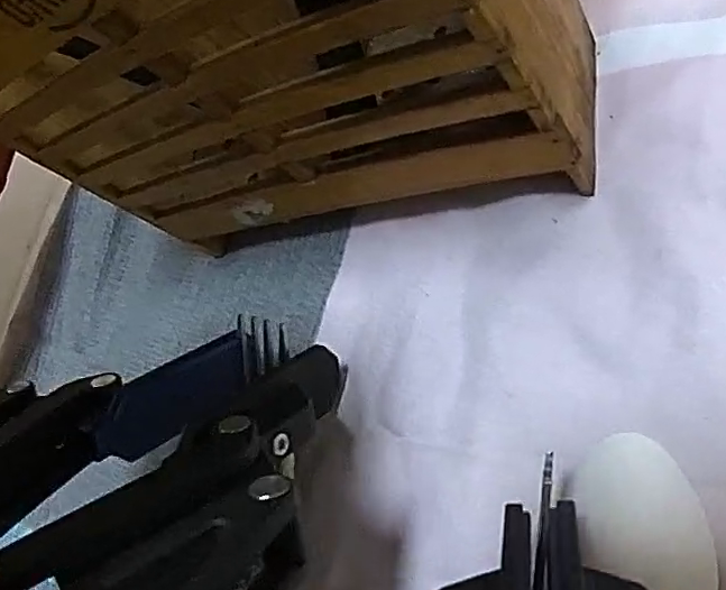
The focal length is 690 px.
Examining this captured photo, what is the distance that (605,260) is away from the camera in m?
0.15

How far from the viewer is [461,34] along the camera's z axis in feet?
0.40

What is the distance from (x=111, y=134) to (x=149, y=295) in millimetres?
93

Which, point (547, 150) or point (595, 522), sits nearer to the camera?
point (595, 522)

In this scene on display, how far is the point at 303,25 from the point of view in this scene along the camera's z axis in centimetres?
12.5

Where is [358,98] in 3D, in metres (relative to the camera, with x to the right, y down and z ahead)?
(-0.002, -0.042, 0.146)

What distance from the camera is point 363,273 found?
0.19 m

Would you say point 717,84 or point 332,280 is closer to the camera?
point 717,84

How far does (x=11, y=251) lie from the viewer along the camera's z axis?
0.32m

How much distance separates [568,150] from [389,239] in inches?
2.36

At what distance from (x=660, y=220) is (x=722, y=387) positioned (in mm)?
43

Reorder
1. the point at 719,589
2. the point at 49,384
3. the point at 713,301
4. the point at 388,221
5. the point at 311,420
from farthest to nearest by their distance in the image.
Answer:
the point at 49,384
the point at 388,221
the point at 311,420
the point at 713,301
the point at 719,589

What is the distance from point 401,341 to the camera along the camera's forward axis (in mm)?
177

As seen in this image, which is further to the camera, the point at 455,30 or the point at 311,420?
the point at 311,420

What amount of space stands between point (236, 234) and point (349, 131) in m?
0.08

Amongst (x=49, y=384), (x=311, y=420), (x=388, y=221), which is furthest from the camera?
(x=49, y=384)

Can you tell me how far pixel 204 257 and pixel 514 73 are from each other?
13.8 cm

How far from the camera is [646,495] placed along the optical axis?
0.408 feet

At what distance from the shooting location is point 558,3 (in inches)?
6.10

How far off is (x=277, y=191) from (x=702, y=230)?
0.11m

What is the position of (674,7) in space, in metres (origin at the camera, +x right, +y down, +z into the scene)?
(0.082, -0.083, 0.167)

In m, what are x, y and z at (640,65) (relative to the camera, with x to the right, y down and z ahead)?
(0.070, -0.063, 0.167)

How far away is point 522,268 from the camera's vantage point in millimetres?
165
